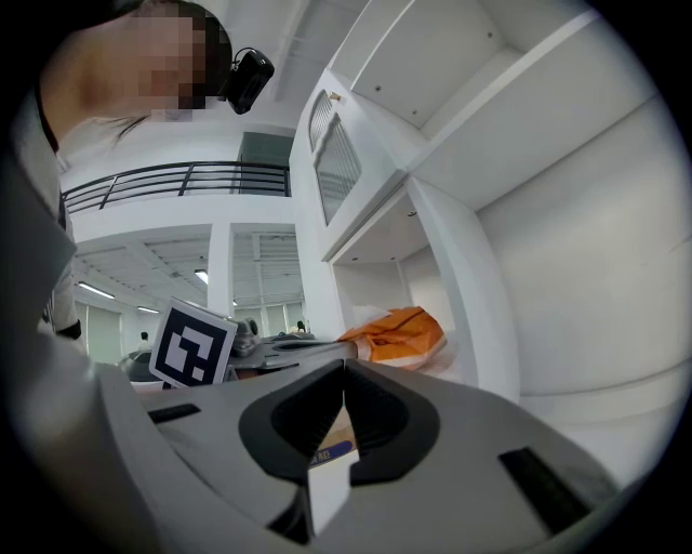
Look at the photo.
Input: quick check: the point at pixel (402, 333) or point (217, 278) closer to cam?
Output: the point at pixel (402, 333)
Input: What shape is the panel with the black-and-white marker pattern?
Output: Square and flat
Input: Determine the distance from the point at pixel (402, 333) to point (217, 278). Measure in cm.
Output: ~166.0 centimetres
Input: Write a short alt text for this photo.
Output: A fisheye view from a gripper shows its dark jaws in front of a white cabinet, with a person leaning in at the upper left.
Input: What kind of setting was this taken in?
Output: A bright indoor room with white walls
